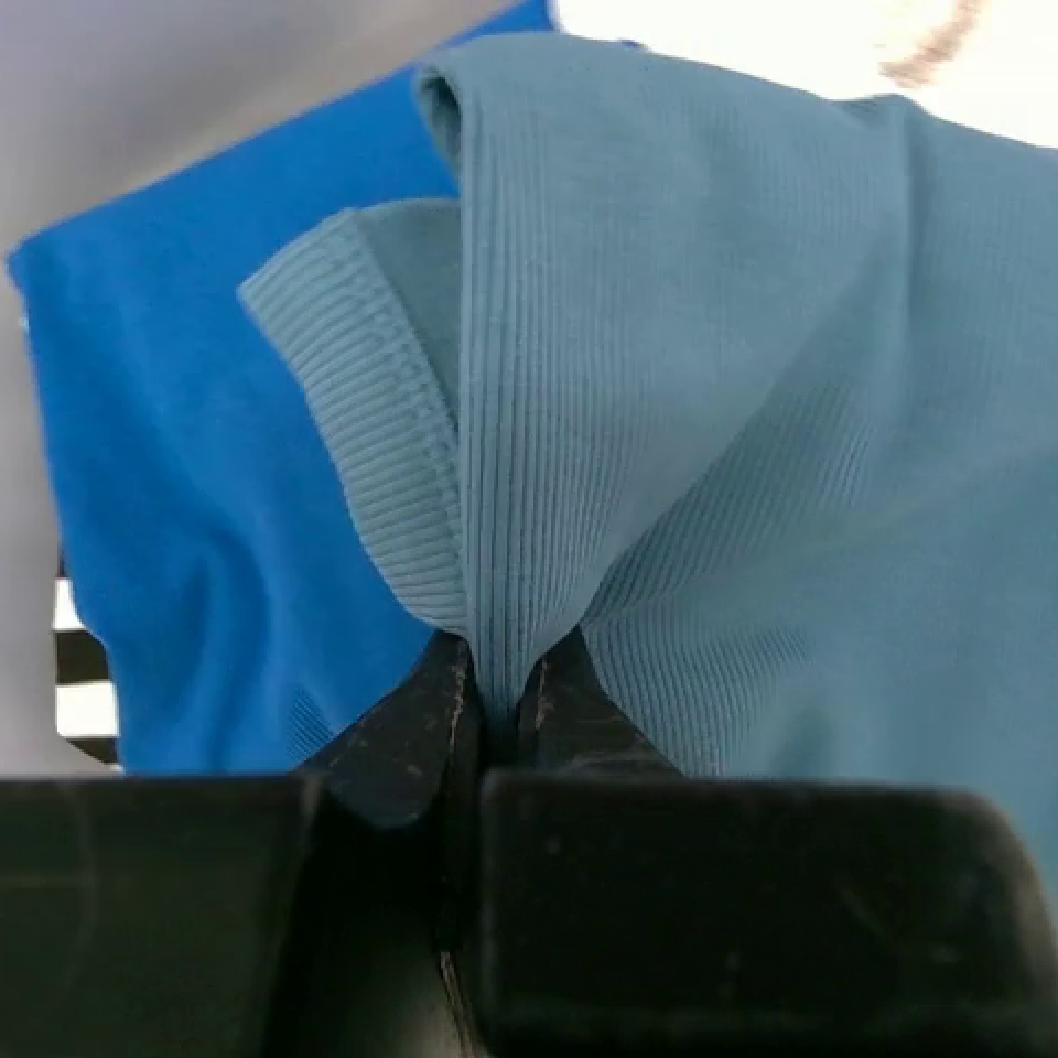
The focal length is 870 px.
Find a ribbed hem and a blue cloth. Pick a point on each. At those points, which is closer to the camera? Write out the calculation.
Ribbed hem: at (327, 307), depth ≈ 11.7 cm
Blue cloth: at (252, 629), depth ≈ 23.9 cm
Depths: 11.7 < 23.9
Answer: ribbed hem
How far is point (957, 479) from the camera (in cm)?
17.2
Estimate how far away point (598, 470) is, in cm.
11.9
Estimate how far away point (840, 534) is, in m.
0.168
